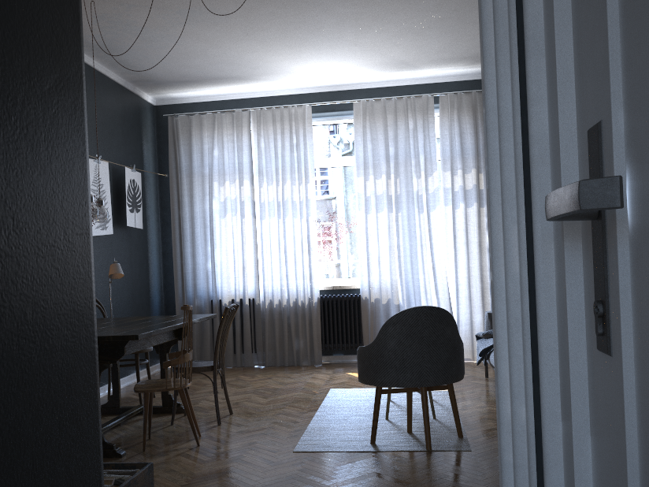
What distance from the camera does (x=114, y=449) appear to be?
13.0ft

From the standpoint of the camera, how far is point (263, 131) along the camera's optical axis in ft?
24.6

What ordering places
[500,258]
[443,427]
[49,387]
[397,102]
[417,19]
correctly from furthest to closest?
[397,102] > [417,19] > [443,427] > [49,387] > [500,258]

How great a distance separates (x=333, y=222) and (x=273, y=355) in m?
1.56

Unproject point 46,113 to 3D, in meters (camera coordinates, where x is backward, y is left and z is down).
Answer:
(-1.86, 0.74, -0.34)

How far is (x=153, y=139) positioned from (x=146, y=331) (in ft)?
13.9

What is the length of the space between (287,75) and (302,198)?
127 centimetres

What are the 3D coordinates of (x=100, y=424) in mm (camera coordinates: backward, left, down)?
(-2064, 673, 543)

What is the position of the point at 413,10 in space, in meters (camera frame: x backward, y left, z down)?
(-5.50, -0.69, -1.80)

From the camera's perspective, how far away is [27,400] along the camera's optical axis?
5.51 ft

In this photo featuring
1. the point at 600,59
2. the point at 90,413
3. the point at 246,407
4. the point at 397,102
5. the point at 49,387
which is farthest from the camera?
the point at 397,102

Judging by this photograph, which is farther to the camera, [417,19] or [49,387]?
[417,19]

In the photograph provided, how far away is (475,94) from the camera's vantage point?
725 centimetres

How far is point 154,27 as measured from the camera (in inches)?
219

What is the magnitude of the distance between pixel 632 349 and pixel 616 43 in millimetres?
258

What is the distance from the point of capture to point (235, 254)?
24.8ft

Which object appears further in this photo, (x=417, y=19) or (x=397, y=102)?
(x=397, y=102)

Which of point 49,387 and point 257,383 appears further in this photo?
point 257,383

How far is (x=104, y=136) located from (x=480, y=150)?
3.71 metres

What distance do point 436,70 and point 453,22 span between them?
1424 mm

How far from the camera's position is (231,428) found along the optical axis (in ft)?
15.1

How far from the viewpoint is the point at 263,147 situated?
24.8 ft

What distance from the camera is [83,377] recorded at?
1.97 meters
